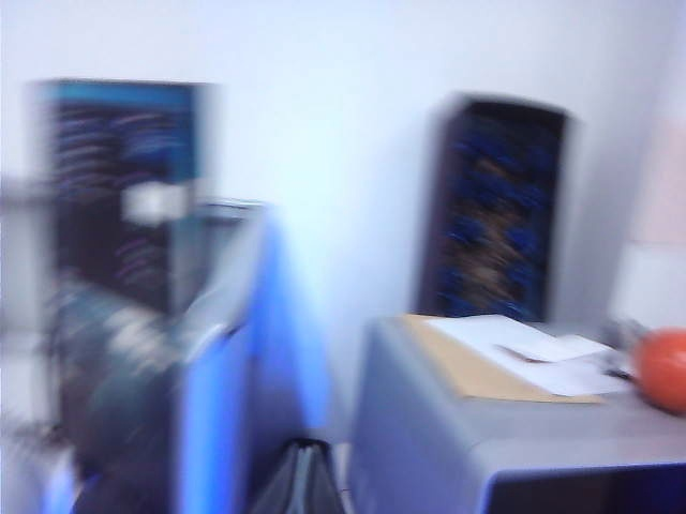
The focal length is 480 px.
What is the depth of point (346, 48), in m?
0.865
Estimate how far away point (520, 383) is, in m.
0.471
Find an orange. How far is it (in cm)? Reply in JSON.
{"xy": [662, 368], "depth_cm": 42.9}
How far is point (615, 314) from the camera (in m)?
0.835
